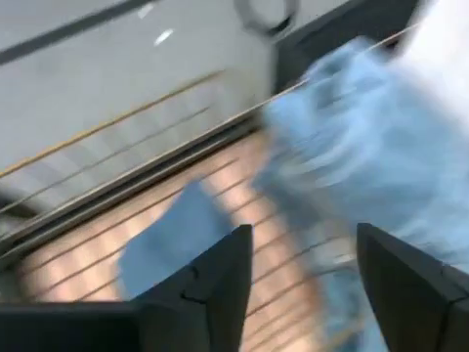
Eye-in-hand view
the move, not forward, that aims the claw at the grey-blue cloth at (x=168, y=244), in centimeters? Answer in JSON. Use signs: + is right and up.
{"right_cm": -10.7, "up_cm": -10.1}
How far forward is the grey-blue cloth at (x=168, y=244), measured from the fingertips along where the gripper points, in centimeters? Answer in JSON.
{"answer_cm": 15.6}
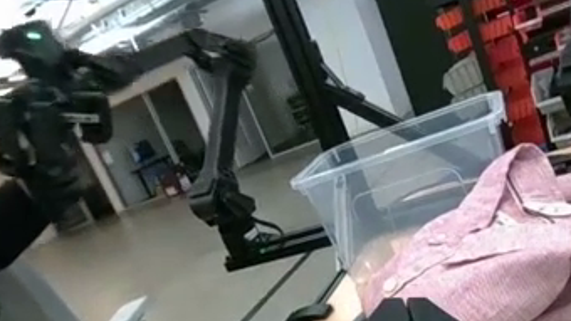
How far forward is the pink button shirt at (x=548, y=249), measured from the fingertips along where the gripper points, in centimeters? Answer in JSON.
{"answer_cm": 23.6}
